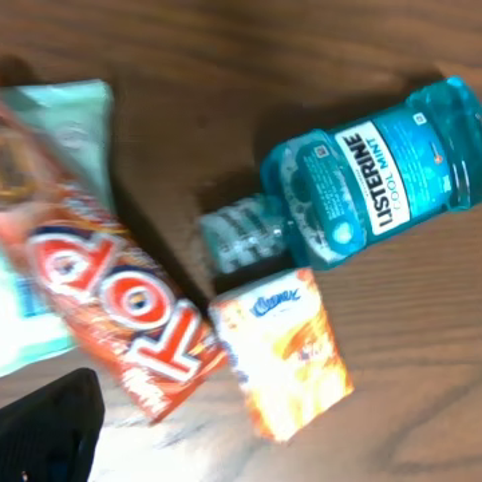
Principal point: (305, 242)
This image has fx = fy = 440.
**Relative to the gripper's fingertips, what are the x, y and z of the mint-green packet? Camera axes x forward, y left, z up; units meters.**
0.088, 0.125, -0.006

